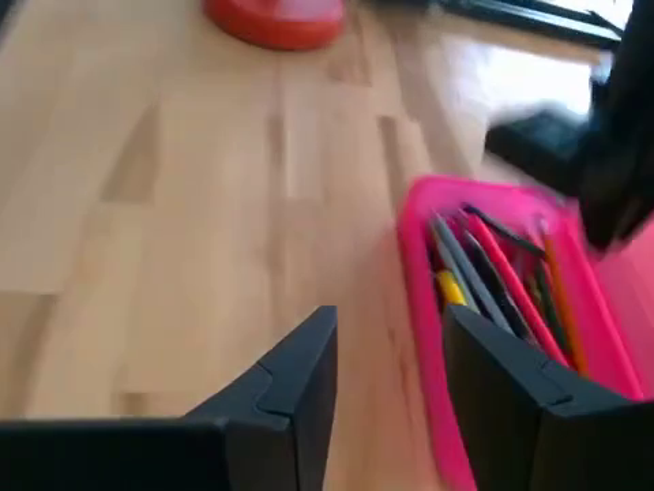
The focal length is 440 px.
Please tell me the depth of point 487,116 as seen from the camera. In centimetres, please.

46.1 centimetres.

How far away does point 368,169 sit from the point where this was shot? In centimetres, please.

37.6 centimetres.

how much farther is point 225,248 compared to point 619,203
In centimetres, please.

8.7 centimetres.

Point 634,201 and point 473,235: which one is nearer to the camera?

Point 634,201.

